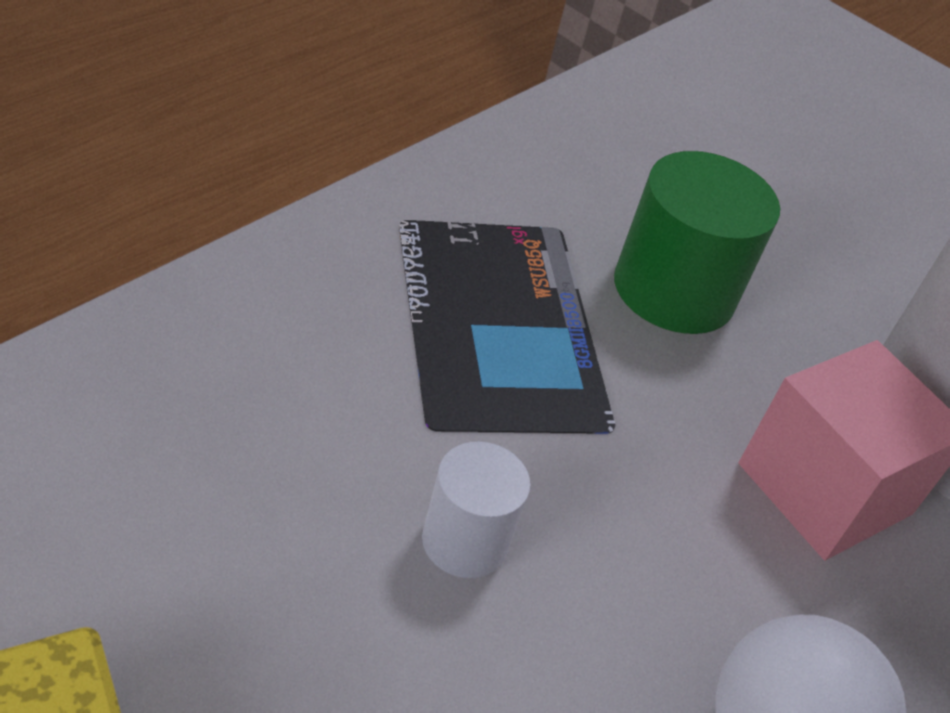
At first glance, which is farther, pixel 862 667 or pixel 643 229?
pixel 643 229

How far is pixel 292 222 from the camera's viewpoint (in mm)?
364

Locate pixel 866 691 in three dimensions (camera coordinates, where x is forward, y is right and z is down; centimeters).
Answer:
(23.9, 8.0, 6.8)

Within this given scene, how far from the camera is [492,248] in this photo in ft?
1.219

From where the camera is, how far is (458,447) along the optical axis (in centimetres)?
28.1

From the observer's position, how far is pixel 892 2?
256.4 centimetres

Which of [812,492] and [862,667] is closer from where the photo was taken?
[862,667]

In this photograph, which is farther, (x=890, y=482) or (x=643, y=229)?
(x=643, y=229)

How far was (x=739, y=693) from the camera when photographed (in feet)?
0.811

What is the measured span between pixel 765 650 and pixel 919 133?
0.953 ft

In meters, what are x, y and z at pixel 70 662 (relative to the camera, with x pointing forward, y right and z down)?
(0.228, -0.078, 0.059)

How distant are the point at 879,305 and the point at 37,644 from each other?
280mm

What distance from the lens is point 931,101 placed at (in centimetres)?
48.7

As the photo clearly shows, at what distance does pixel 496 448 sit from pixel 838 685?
93 millimetres

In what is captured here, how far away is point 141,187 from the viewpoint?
1.710 m

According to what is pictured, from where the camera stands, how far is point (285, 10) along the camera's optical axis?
2.102 metres

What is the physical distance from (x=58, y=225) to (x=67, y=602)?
1466 millimetres

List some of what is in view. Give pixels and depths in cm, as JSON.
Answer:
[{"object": "card", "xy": [501, 330], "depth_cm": 34.7}, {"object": "block", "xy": [850, 447], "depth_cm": 29.1}]
